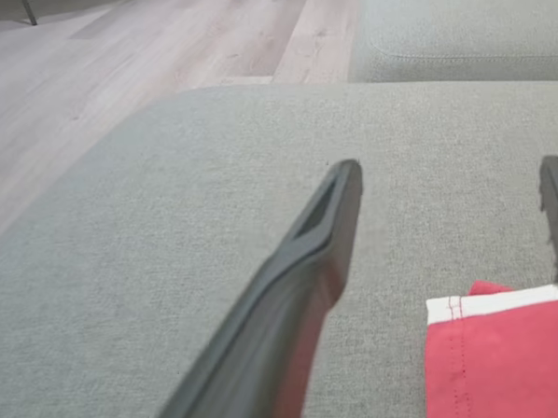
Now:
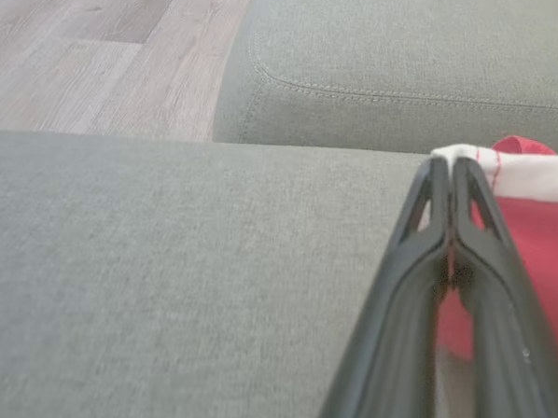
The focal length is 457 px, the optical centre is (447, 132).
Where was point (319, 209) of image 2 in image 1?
[429, 93]
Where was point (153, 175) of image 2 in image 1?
[339, 87]
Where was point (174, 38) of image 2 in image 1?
[293, 70]
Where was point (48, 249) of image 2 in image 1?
[303, 110]
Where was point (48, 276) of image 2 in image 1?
[308, 117]
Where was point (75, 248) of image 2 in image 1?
[315, 109]
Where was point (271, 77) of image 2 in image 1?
[384, 54]
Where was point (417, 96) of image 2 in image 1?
[481, 56]
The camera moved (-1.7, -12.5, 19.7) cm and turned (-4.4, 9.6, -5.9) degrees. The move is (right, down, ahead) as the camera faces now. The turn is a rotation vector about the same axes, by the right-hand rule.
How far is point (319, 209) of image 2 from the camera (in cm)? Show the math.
Same point in image 1: (429, 93)
Lens distortion: small
With the camera's turn undone = (429, 93) rotated by (4.4, -9.6, 5.9) degrees = (357, 50)
Parallax in y = 50 - 209 = -159 px
Pixels from centre = 50 - 132 = -82 px
Depth = (focal length * move down - pixels from centre * move ahead) / parallax = (457 * (-12.5) - (-82) * 19.7) / (-159) = (-5712.5 - (-1615.4)) / (-159) = -4097.1 / (-159) = 25.8 cm
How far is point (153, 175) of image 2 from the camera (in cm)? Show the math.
Same point in image 1: (339, 87)
Lens distortion: small
With the camera's turn undone = (339, 87) rotated by (4.4, -9.6, 5.9) degrees = (260, 32)
Parallax in y = 32 - 175 = -143 px
Pixels from centre = 32 - 132 = -100 px
Depth = (focal length * move down - pixels from centre * move ahead) / parallax = (457 * (-12.5) - (-100) * 19.7) / (-143) = (-5712.5 - (-1970)) / (-143) = -3742.5 / (-143) = 26.2 cm
